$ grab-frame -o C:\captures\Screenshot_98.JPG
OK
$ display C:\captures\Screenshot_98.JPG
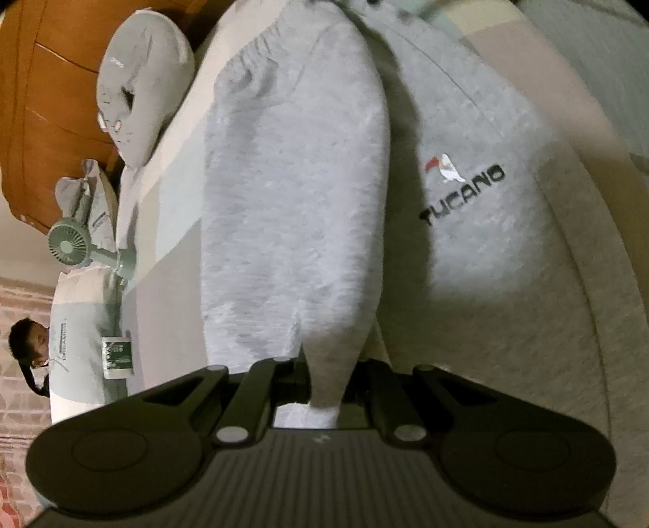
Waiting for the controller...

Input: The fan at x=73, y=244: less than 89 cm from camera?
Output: yep
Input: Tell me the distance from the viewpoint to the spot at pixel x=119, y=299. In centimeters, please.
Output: 58.1
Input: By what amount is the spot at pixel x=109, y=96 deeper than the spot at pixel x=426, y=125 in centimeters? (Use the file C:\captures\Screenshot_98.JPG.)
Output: 33.9
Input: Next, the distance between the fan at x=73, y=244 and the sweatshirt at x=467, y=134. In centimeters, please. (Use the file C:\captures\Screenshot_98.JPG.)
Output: 64.5
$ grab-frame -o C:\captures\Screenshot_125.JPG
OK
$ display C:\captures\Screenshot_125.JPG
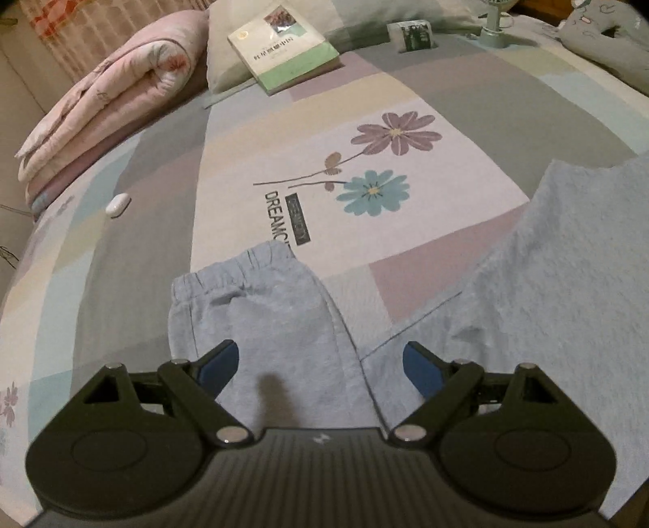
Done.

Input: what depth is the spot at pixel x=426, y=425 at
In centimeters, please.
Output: 6.2
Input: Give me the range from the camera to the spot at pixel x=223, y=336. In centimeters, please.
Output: 24.6
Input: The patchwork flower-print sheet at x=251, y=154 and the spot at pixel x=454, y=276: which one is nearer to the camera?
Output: spot at pixel x=454, y=276
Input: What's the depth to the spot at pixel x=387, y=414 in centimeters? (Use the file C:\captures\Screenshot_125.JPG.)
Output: 17.7
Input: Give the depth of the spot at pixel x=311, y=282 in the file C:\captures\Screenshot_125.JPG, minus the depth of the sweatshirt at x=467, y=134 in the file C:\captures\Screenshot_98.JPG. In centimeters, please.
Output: 13.3
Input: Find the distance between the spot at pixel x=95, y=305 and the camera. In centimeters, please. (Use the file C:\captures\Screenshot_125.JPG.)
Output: 33.7
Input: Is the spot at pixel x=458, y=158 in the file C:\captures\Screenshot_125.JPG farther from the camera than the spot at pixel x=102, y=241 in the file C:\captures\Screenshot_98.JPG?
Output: nope
